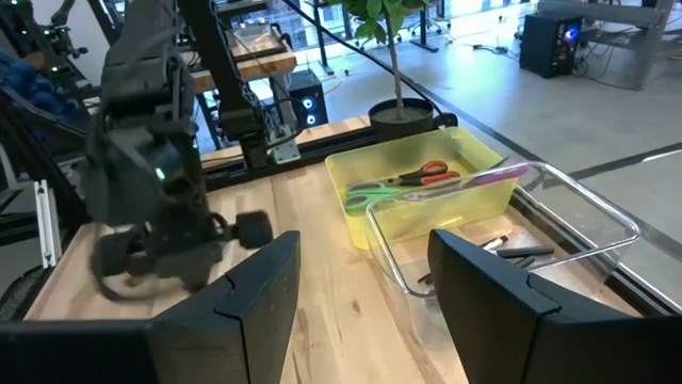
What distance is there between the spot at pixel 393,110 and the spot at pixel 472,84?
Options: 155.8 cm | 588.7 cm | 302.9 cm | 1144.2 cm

302.9 cm

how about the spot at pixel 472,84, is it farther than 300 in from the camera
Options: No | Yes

No

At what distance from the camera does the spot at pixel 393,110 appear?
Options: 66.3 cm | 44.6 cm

66.3 cm

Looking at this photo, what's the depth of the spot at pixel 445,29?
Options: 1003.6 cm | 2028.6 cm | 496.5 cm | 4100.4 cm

496.5 cm

